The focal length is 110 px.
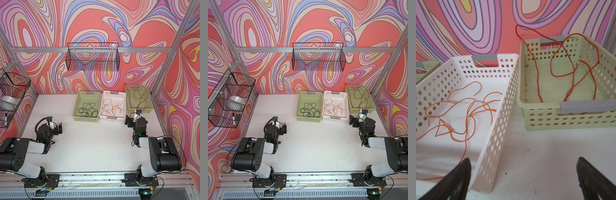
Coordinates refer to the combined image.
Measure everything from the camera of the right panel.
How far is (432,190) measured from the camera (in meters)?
0.066

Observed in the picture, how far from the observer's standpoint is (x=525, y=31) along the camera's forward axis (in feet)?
1.234

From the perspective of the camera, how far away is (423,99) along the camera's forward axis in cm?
26.6

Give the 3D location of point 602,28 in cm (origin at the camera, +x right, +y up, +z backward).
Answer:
(28.8, 22.1, -35.4)

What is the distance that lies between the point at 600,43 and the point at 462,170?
0.511 meters

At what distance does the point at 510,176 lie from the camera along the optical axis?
18.0 cm

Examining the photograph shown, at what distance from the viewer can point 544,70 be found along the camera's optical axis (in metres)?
0.381

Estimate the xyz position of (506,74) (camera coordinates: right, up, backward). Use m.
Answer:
(-0.027, 0.074, -0.345)

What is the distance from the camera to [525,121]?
0.677 ft

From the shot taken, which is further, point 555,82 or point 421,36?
point 421,36

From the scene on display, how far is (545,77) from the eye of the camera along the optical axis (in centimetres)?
35.1

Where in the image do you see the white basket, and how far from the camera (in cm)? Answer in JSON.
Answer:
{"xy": [498, 112], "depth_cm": 16.7}

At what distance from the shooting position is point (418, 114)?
0.261m

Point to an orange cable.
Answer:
[466,131]

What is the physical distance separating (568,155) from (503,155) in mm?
115

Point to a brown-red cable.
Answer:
(538, 86)

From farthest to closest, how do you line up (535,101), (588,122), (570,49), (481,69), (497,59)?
(570,49) > (481,69) > (497,59) > (535,101) > (588,122)

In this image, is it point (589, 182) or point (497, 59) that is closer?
point (589, 182)

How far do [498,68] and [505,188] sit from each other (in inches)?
10.80

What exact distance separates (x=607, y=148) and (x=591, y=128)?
1.51 inches
